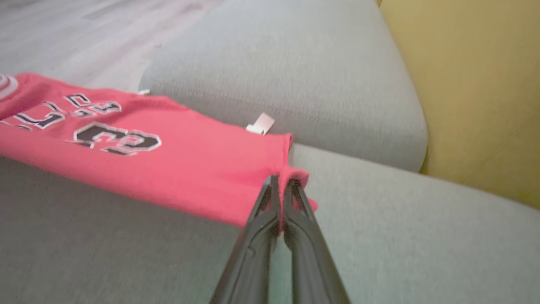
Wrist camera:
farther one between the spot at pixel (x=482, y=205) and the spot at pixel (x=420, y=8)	The spot at pixel (x=420, y=8)
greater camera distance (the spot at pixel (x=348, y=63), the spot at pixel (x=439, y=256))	The spot at pixel (x=348, y=63)
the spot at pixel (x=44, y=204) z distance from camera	18.3 cm
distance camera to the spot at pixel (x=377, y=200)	23.8 cm
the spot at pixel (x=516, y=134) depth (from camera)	30.4 cm
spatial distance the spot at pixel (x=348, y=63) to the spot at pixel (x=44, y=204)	51.0 cm
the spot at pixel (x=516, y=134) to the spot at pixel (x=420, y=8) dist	53.1 cm
